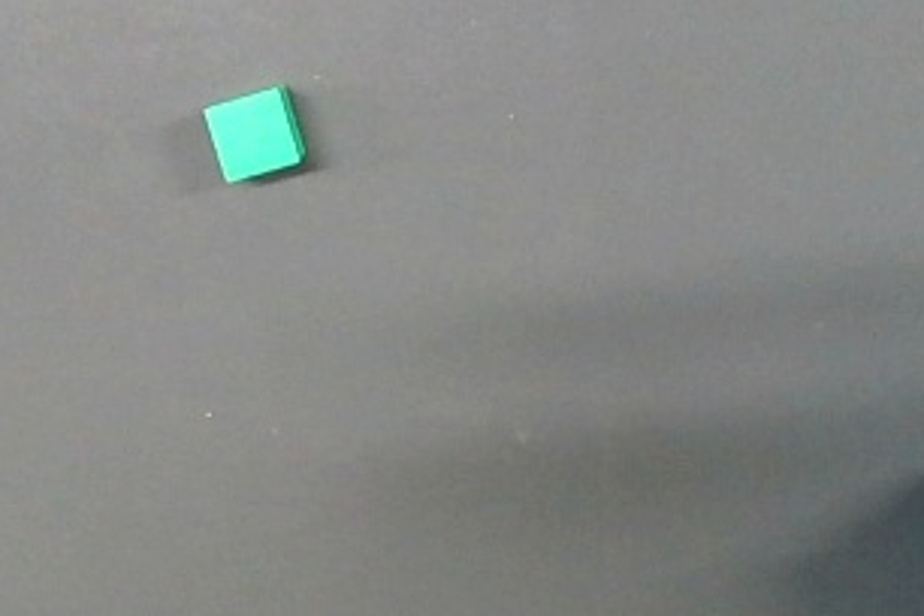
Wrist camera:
[request] Would it be wrong to say the green cube at (252, 131) is in the right half of the picture?
[reply] Yes.
[request] Does the left side of the frame lie nearer to the green cube at (252, 131) than the right side does?
[reply] Yes.
